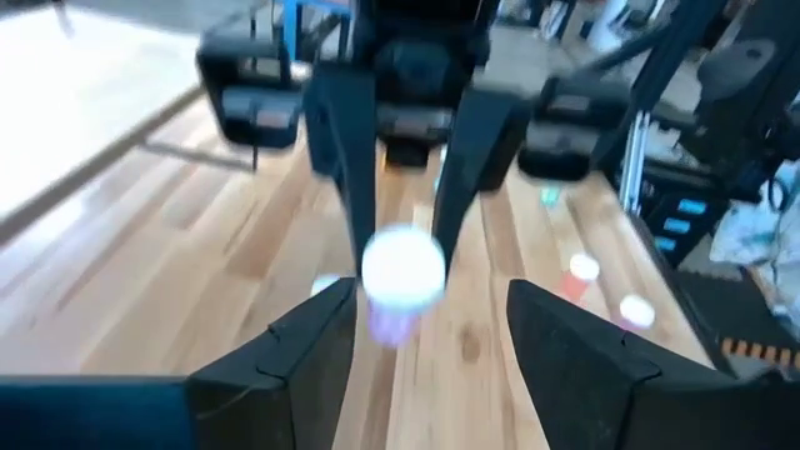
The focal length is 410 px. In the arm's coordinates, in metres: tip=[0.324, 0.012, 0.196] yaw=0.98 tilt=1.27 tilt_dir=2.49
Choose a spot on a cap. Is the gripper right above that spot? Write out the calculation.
Cap: pixel (403, 265)
Going straight down, the gripper lands: below the picture
Error right in the picture ≈ -0.010 m
Error up in the picture ≈ 0.014 m
Picture right, in the arm's axes = (cos(yaw), sin(yaw)) = (cos(0.98), sin(0.98)) = (0.557, 0.830)
Picture up, in the arm's axes = (-sin(yaw), cos(yaw)) = (-0.830, 0.557)
Move = error right * picture right + error up * picture up = -0.010 * (0.557, 0.830) + 0.014 * (-0.830, 0.557) = (-0.017, -0.001) m
Target = tip + move = (0.324, 0.012) + (-0.017, -0.001) = (0.307, 0.011) m
Length of the move = sqrt((-0.017)^2 + (-0.001)^2) = 0.017 m
Lined up (within 0.02 m)? 0.017 < 0.02, so yes
